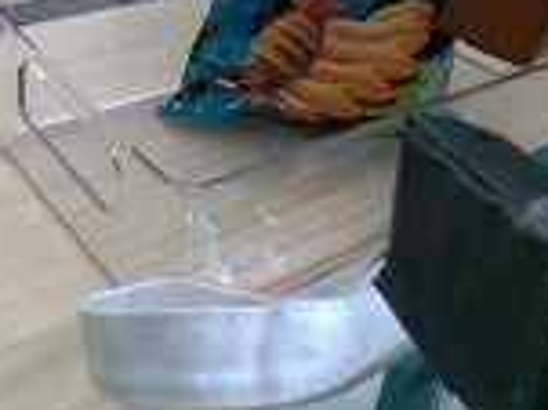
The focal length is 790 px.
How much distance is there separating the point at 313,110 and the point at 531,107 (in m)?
0.109

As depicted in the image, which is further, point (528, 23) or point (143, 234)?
point (528, 23)

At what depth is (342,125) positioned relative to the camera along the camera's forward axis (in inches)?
17.03

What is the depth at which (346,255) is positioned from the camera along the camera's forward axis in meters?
0.363

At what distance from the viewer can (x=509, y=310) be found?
84mm

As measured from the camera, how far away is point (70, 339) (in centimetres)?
30.2

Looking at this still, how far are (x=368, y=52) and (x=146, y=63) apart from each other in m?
0.119

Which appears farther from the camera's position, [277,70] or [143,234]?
[277,70]

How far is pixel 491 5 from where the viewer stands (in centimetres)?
38.5

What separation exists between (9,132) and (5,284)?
0.098 m

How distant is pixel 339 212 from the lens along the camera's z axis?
0.368 metres

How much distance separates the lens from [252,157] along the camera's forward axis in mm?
417

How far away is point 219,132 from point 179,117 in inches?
0.94

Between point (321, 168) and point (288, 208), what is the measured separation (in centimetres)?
2.1

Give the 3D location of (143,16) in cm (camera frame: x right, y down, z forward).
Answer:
(-6.8, -9.9, 40.5)

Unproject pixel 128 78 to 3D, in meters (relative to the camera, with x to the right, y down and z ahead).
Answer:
(-0.080, -0.070, 0.427)

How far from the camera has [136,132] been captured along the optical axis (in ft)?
1.358

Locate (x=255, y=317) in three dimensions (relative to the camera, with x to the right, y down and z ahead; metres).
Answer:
(-0.005, 0.026, 0.193)

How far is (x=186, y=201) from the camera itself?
0.265 meters

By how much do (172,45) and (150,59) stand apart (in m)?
0.015
